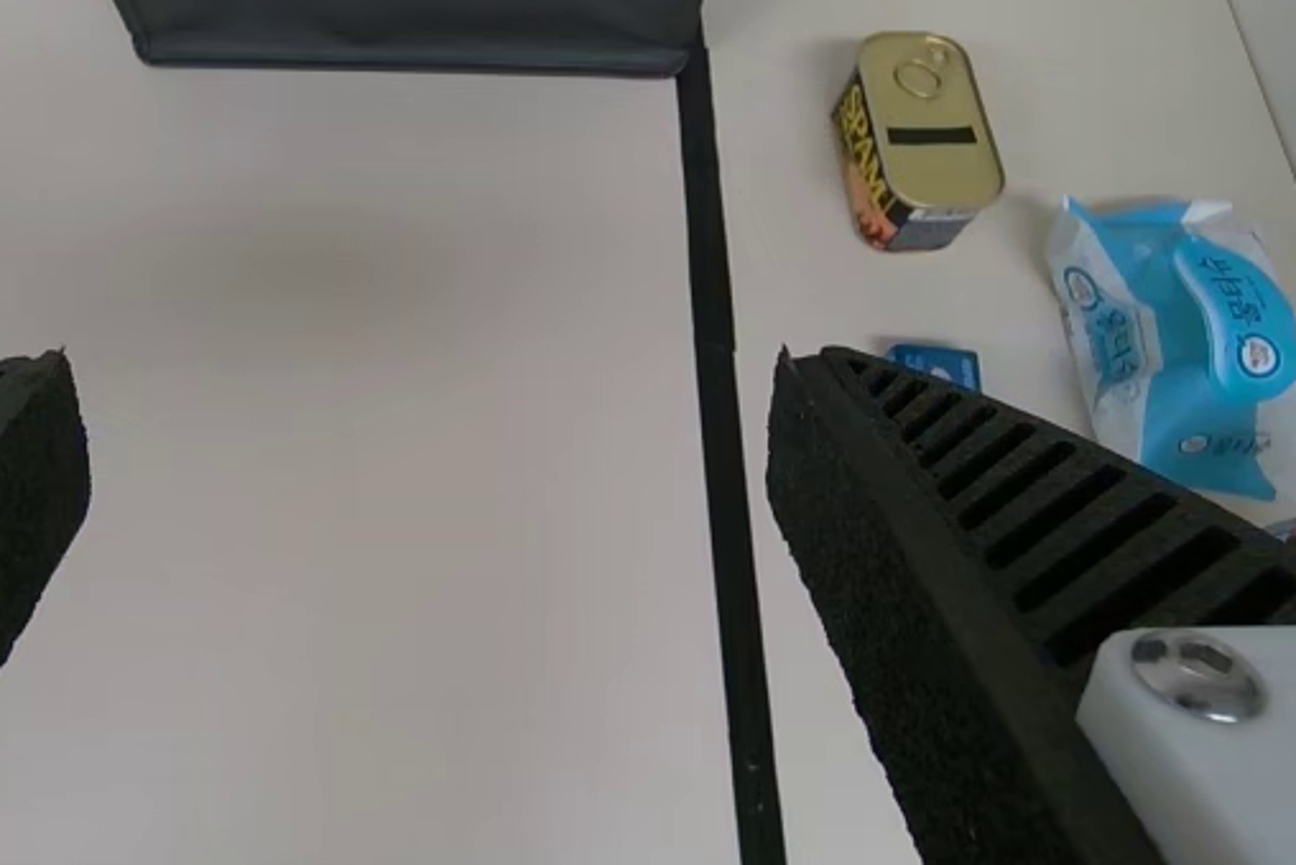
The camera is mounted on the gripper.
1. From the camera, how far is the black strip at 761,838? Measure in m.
The depth is 0.386 m.
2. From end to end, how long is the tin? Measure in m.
0.109 m, roughly.
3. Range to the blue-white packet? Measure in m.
About 0.421 m.
